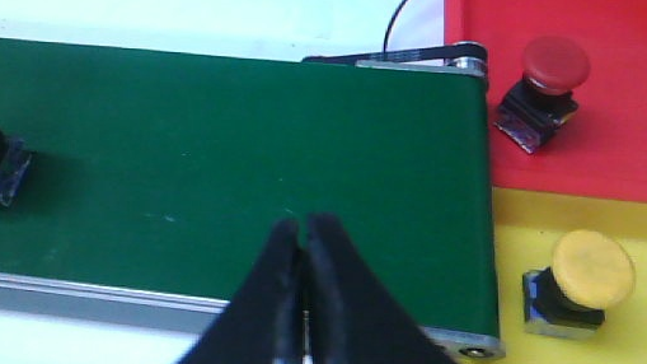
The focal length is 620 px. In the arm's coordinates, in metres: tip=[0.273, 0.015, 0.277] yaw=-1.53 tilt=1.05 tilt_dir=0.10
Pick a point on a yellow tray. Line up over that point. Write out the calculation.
Yellow tray: pixel (646, 363)
Where the gripper would land: below the picture
Offset right in the picture ≈ 0.154 m
Offset up in the picture ≈ 0.049 m
Picture right, in the arm's axes = (cos(yaw), sin(yaw)) = (cos(-1.53), sin(-1.53)) = (0.041, -0.999)
Picture up, in the arm's axes = (-sin(yaw), cos(yaw)) = (0.999, 0.041)
Move = offset right · picture right + offset up · picture up = 0.154 · (0.041, -0.999) + 0.049 · (0.999, 0.041) = (0.055, -0.152) m
New position = tip + move = (0.273, 0.015) + (0.055, -0.152) = (0.328, -0.137) m
Length of the move = √(0.055² + (-0.152)²) = 0.162 m
Lined up before moving (within 0.02 m)? 0.162 ≥ 0.02, so no
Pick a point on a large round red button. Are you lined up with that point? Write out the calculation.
Large round red button: pixel (554, 61)
Where the gripper would land: below the picture
Offset right in the picture ≈ 0.128 m
Offset up in the picture ≈ 0.192 m
Picture right, in the arm's axes = (cos(yaw), sin(yaw)) = (cos(-1.53), sin(-1.53)) = (0.041, -0.999)
Picture up, in the arm's axes = (-sin(yaw), cos(yaw)) = (0.999, 0.041)
Move = offset right · picture right + offset up · picture up = 0.128 · (0.041, -0.999) + 0.192 · (0.999, 0.041) = (0.197, -0.120) m
New position = tip + move = (0.273, 0.015) + (0.197, -0.120) = (0.470, -0.105) m
Length of the move = √(0.197² + (-0.120)²) = 0.231 m
Lined up (within 0.02 m)? 0.231 ≥ 0.02, so no
